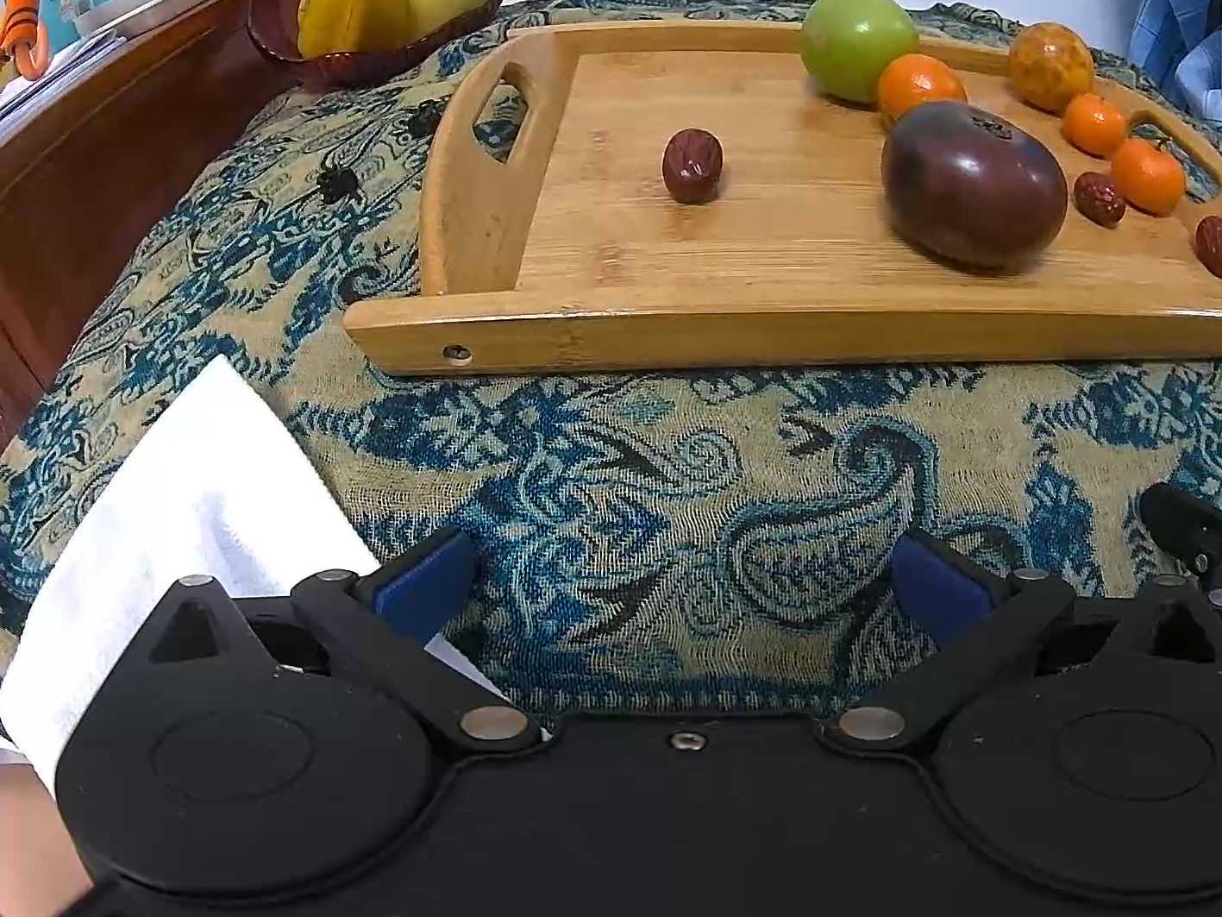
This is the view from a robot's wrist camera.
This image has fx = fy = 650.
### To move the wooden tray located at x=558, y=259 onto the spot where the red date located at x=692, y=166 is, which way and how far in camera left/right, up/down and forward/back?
Right by 0.044 metres; up by 0.036 metres; forward by 0.012 metres.

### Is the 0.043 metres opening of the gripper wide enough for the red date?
Yes.

